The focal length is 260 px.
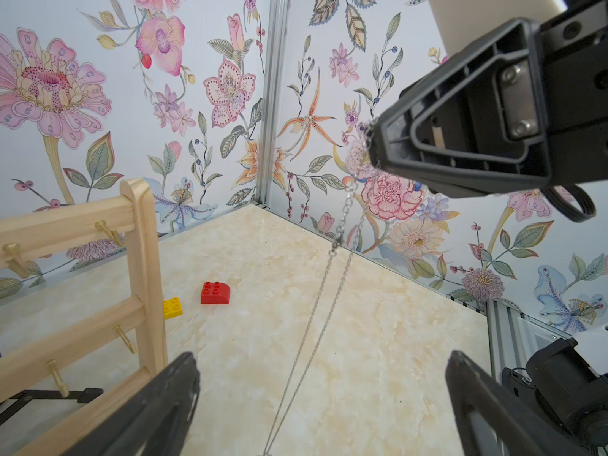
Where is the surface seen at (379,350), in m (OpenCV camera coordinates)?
(0.135, 0.202, 0.446)

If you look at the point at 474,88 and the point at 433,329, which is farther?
the point at 433,329

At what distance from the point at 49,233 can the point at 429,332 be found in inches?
21.89

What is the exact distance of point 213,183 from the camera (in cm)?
73.5

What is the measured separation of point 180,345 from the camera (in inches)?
16.02

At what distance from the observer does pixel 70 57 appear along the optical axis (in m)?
0.410

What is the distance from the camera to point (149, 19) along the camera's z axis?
47.3 centimetres

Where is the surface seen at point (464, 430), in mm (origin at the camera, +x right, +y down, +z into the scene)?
(54, 63, 82)

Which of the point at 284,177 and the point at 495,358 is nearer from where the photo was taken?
the point at 495,358

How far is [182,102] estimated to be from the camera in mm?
578

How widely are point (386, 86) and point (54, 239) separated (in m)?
0.649

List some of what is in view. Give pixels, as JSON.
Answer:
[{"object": "thin silver chain necklace", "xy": [334, 244]}]

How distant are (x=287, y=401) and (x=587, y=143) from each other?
0.394 m

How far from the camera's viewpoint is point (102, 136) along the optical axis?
0.482 meters

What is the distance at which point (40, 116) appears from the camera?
0.409 m

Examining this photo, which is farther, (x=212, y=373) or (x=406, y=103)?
(x=212, y=373)

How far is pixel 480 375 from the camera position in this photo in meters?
0.076

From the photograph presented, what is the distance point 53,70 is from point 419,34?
0.659 meters
